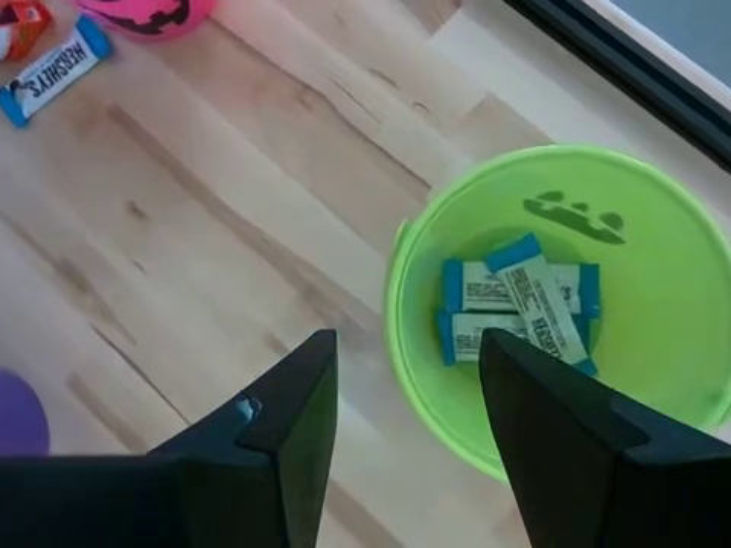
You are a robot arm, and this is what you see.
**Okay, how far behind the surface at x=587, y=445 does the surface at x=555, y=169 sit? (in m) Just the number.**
0.158

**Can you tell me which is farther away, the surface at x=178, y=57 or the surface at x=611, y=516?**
surface at x=178, y=57

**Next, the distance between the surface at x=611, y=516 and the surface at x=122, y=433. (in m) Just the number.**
0.362

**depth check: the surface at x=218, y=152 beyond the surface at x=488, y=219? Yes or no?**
yes

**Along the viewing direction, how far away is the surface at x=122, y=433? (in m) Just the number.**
0.351

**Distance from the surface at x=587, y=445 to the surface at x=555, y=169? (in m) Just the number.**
0.183

